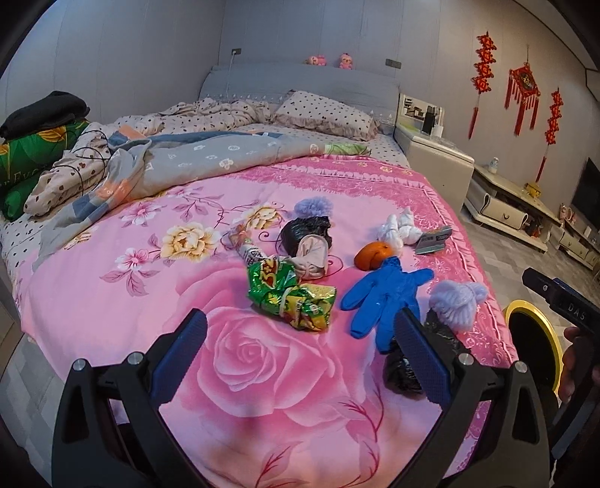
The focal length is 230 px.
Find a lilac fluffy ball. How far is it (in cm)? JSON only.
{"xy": [317, 205], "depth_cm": 41.8}
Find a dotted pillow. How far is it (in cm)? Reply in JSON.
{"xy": [305, 110], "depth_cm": 154.4}
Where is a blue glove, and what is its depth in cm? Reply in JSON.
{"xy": [386, 290], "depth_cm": 27.3}
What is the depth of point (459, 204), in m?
1.207
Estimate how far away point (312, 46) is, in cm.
171.5
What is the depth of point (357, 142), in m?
1.394
